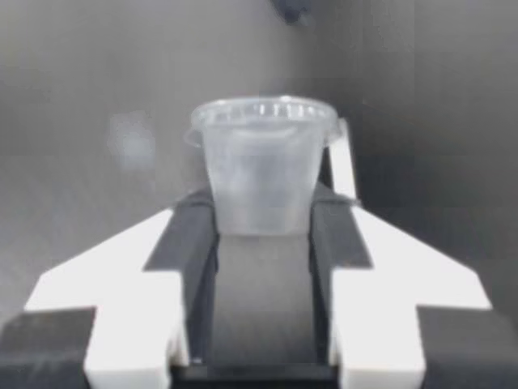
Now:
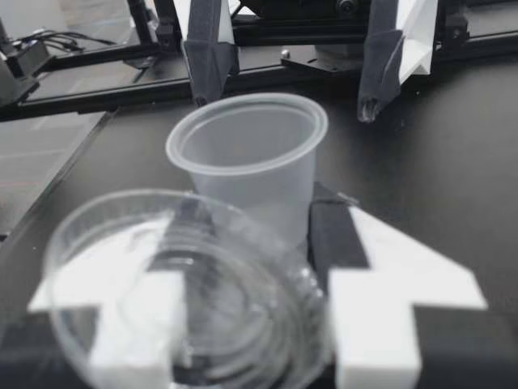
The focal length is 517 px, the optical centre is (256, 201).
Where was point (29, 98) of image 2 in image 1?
out of view
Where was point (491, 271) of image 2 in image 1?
[439, 108]
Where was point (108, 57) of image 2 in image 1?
out of view
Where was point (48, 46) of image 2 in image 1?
out of view
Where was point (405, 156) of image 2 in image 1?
out of view
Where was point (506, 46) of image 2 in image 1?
out of view
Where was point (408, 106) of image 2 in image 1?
out of view
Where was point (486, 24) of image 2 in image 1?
out of view
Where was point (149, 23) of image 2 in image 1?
out of view
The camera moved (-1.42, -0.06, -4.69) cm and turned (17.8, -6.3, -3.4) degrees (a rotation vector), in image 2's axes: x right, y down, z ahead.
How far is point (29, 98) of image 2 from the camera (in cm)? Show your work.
In image 1: out of view, so can't triangulate
Depth ~ 71.2 cm
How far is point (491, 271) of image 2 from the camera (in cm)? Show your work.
In image 1: (439, 108)
Lens distortion: small
Corrected for the turn = (439, 108) rotated by (-17.8, 6.3, 3.4) degrees = (506, 283)
Shift in x = 506 - 491 = 15 px
Pixels from centre = 506 - 256 = 250 px
Depth = (focal length * move right - pixels from centre * move ahead) / shift = (517 * (-1.42) - 250 * (-4.69)) / 15 = (-734.14 - (-1172.5)) / 15 = 438.36 / 15 = 29.2 cm
